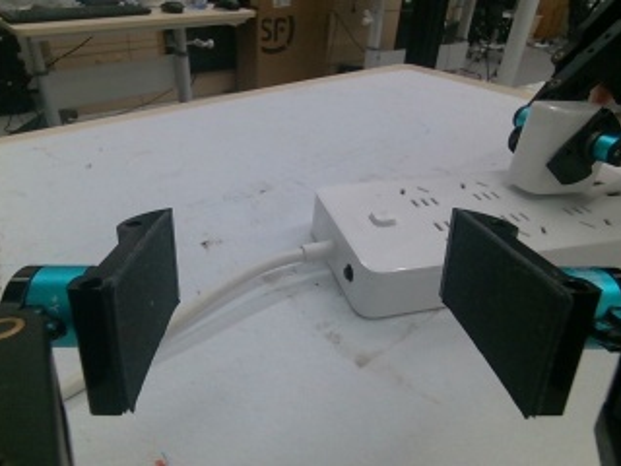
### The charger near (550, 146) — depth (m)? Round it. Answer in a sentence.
Seen from the camera, the charger near (550, 146) lies at a depth of 0.25 meters.

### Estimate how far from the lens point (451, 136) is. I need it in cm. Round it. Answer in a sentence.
The estimated depth of point (451, 136) from the camera is 43 centimeters.

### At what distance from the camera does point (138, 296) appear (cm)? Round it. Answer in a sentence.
Along the camera's viewing axis, point (138, 296) is 8 centimeters out.

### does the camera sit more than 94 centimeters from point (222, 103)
no

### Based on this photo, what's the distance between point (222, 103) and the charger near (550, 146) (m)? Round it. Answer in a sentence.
Point (222, 103) and the charger near (550, 146) sit about 0.35 meters from each other.

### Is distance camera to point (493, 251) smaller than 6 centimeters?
no

